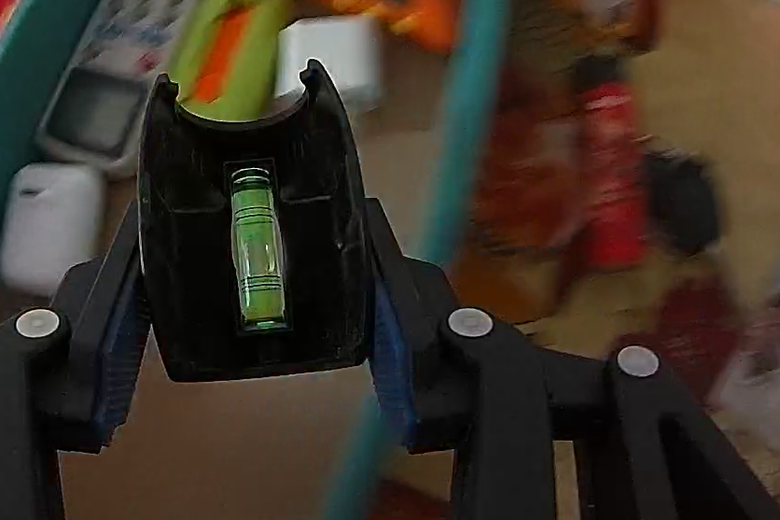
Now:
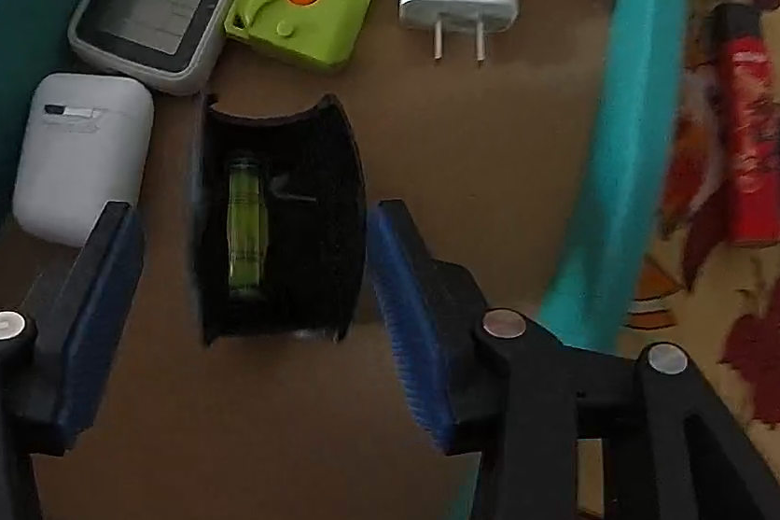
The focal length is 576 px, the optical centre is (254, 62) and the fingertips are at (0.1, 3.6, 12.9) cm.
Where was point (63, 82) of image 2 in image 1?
[35, 171]
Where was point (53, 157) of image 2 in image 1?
[29, 229]
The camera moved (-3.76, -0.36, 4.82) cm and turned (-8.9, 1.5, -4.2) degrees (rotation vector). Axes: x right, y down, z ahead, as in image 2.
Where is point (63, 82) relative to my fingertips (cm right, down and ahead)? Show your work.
Same point in image 1: (35, 171)
Lens distortion: too large to triangulate
Estimated depth ≈ 17.4 cm
Right of the camera ≈ -6.0 cm
Down from the camera ≈ 0.6 cm
Offset = (right, down, depth) - fingertips = (-6.0, 0.6, 17.4) - (0.1, 3.6, 12.9) = (-6.1, -3.0, 4.5) cm
Between the fingers? no
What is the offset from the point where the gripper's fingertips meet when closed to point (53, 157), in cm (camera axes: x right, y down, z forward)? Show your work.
Same point in image 1: (29, 229)
Lens distortion: too large to triangulate
Estimated depth ≈ 16.5 cm
Right of the camera ≈ -6.1 cm
Down from the camera ≈ 2.9 cm
Offset = (right, down, depth) - fingertips = (-6.1, 2.9, 16.5) - (0.1, 3.6, 12.9) = (-6.2, -0.7, 3.6) cm
Between the fingers? no
